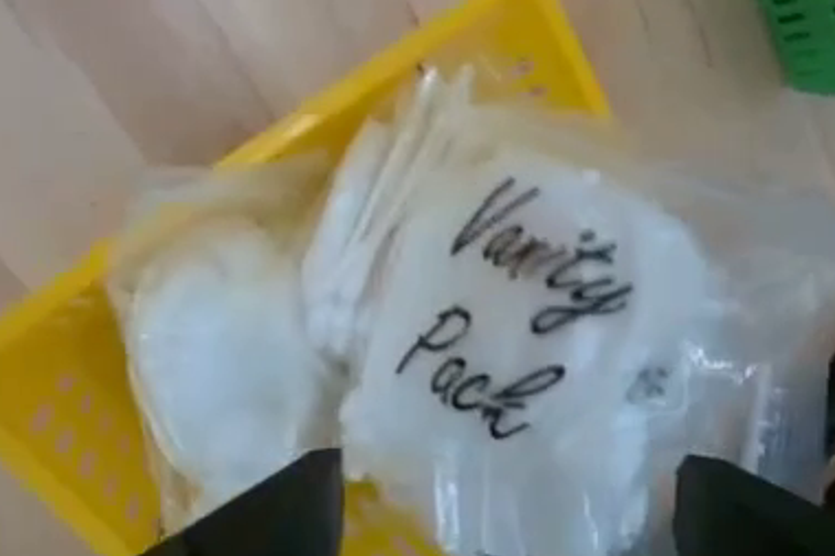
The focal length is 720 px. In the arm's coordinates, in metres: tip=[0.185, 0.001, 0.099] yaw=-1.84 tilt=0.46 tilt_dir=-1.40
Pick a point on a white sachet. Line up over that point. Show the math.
White sachet: at (519, 341)
Spot straight below the gripper: (443, 432)
Error right in the picture ≈ 0.011 m
Error up in the picture ≈ 0.017 m
Picture right, in the arm's axes = (cos(yaw), sin(yaw)) = (cos(-1.84), sin(-1.84)) = (-0.266, -0.964)
Picture up, in the arm's axes = (-sin(yaw), cos(yaw)) = (0.964, -0.266)
Move = error right · picture right + error up · picture up = 0.011 · (-0.266, -0.964) + 0.017 · (0.964, -0.266) = (0.013, -0.015) m
Goal = tip + move = (0.185, 0.001) + (0.013, -0.015) = (0.198, -0.014) m
Distance to move = √(0.013² + (-0.015)²) = 0.01985 m
Lined up before moving (within 0.02 m)? 0.01985 < 0.02, so yes
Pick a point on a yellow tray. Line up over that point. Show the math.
Yellow tray: at (36, 385)
Spot straight below the gripper: (443, 432)
Error right in the picture ≈ -0.070 m
Error up in the picture ≈ 0.007 m
Picture right, in the arm's axes = (cos(yaw), sin(yaw)) = (cos(-1.84), sin(-1.84)) = (-0.266, -0.964)
Picture up, in the arm's axes = (-sin(yaw), cos(yaw)) = (0.964, -0.266)
Move = error right · picture right + error up · picture up = -0.070 · (-0.266, -0.964) + 0.007 · (0.964, -0.266) = (0.025, 0.066) m
Goal = tip + move = (0.185, 0.001) + (0.025, 0.066) = (0.210, 0.067) m
Distance to move = √(0.025² + 0.066²) = 0.071 m
Lined up before moving (within 0.02 m)? 0.071 ≥ 0.02, so no
